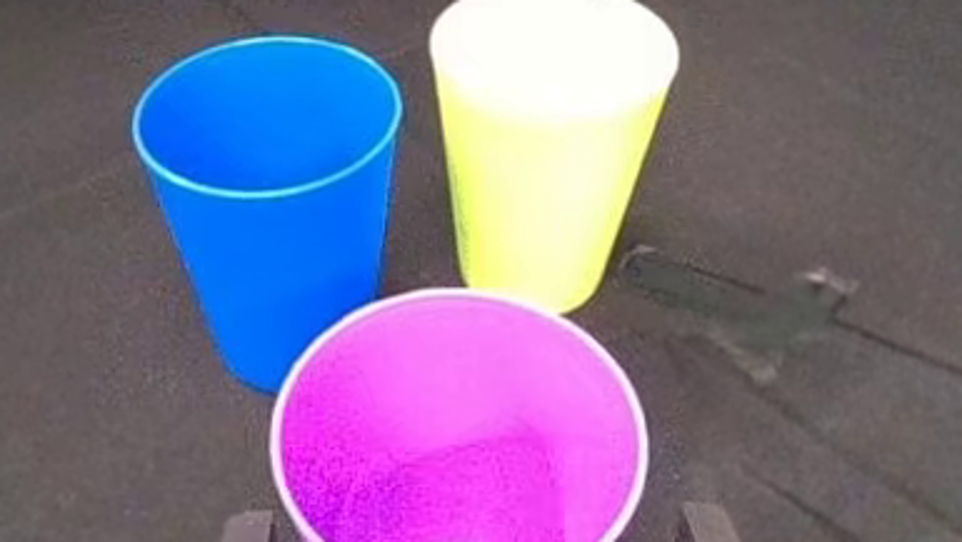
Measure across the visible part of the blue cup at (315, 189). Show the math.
True size ≈ 5.5 cm
Edges: (178, 245), (394, 158)
Size in the image = sqrt((394 - 178)^2 + (245 - 158)^2) = 233 px
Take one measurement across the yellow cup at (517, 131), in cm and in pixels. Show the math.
True size ≈ 5.4 cm
Edges: (441, 106), (637, 171)
Size in the image = sqrt((637 - 441)^2 + (171 - 106)^2) = 206 px
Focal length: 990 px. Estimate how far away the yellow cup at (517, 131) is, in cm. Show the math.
Distance from the camera = focal length * true size / size in the image = 990 * 5.4 / 206 = 26.0 cm
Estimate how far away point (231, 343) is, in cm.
26.4
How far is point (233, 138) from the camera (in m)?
0.268
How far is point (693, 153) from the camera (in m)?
0.353
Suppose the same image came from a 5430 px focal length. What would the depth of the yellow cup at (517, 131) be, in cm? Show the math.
Distance from the camera = focal length * true size / size in the image = 5430 * 5.4 / 206 = 142.3 cm
